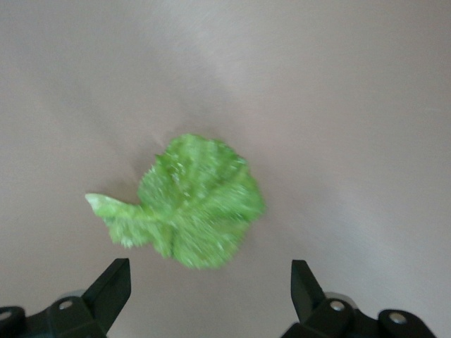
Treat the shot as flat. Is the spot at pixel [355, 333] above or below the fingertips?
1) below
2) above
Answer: 1)
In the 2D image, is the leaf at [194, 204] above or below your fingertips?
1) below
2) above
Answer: 2)
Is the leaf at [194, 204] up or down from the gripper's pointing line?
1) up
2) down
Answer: 1)
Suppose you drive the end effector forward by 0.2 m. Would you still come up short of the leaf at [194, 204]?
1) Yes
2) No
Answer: 2)
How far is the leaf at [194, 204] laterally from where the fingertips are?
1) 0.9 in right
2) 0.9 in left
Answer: 2)
